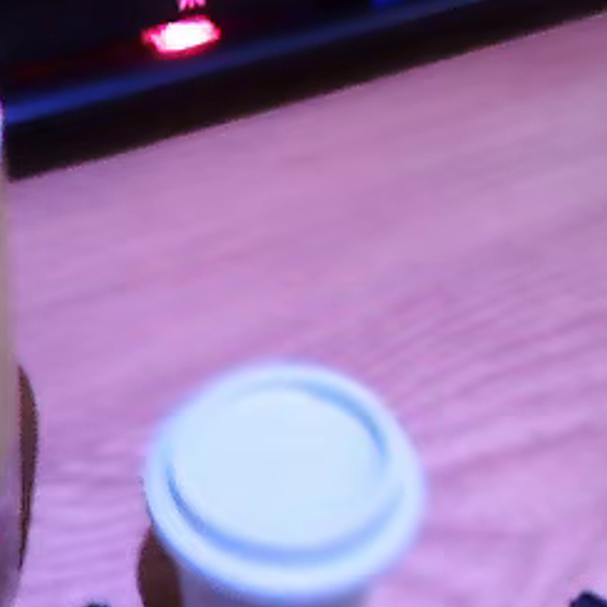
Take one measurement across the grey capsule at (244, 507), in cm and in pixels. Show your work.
Real size: about 3.5 cm
Endpoints: (147, 448), (373, 586)
Apparent size = sqrt((373 - 147)^2 + (586 - 448)^2) = 265 px
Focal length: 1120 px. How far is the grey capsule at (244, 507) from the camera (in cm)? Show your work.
Distance = focal length * real size / apparent size = 1120 * 3.5 / 265 = 14.8 cm
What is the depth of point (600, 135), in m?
0.289
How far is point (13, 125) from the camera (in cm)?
24.1
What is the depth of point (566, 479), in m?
0.201
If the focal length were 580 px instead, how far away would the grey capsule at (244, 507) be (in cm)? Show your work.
Distance = focal length * real size / apparent size = 580 * 3.5 / 265 = 7.7 cm
